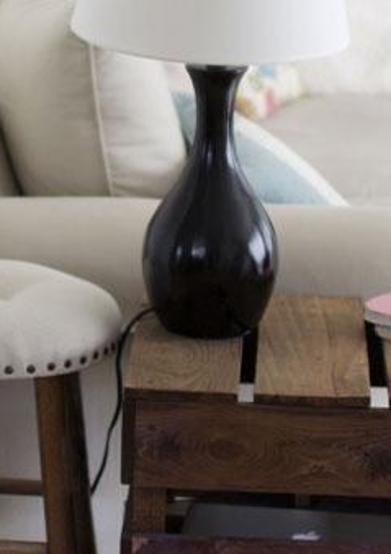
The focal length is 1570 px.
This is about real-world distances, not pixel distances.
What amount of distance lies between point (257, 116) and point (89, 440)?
58.6 inches

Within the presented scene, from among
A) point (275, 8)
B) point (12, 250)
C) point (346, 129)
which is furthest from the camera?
point (346, 129)

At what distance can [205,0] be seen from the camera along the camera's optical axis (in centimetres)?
183

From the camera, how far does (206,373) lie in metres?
1.92

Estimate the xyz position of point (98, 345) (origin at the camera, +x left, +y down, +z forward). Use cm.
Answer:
(12, 9, 202)

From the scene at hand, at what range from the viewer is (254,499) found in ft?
7.24

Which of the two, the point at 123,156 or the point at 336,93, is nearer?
the point at 123,156

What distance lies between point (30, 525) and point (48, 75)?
681 mm

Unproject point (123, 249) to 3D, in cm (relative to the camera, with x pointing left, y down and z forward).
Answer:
(10, -4, 225)

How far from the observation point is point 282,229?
2.26 meters

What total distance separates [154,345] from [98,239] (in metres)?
0.31

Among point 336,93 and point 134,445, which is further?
point 336,93

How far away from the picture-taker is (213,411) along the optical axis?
1869 millimetres

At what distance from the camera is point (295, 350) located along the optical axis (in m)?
2.01

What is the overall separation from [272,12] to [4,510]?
0.94 m

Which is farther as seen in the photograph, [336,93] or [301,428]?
[336,93]

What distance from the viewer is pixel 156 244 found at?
2015mm

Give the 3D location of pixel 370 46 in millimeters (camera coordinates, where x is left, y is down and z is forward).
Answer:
(-457, -602, 4091)

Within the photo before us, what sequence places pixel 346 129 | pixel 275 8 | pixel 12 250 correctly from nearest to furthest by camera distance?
pixel 275 8, pixel 12 250, pixel 346 129

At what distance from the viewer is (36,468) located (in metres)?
2.37

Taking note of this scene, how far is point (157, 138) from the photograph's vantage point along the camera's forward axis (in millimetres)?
2425

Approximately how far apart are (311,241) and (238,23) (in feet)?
1.65

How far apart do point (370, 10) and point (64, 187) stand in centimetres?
192
